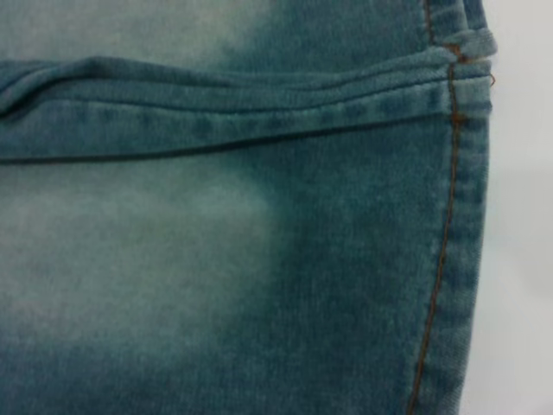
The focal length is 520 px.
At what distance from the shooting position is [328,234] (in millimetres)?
218

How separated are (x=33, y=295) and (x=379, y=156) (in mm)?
162

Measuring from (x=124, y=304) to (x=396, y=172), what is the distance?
127mm

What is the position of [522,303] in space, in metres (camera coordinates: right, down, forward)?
(0.089, 0.035, 0.195)

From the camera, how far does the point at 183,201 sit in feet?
0.763

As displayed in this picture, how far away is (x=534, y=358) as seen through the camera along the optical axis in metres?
0.189

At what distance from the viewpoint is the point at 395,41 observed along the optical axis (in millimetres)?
240

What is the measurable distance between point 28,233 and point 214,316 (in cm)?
9.8

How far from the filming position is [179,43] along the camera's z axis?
0.852 ft

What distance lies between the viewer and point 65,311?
0.739ft

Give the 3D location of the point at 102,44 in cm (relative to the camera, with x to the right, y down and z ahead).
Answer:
(-9.1, -8.3, 26.7)

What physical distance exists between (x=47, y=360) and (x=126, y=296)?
0.131ft

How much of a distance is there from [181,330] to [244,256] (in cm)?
3.9

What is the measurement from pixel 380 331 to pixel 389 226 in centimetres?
4.2

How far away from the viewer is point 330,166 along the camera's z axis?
227mm

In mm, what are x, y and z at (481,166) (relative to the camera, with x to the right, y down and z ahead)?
(81, -17, 214)

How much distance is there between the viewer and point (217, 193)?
0.231 meters

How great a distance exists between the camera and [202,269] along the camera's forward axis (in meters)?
0.221
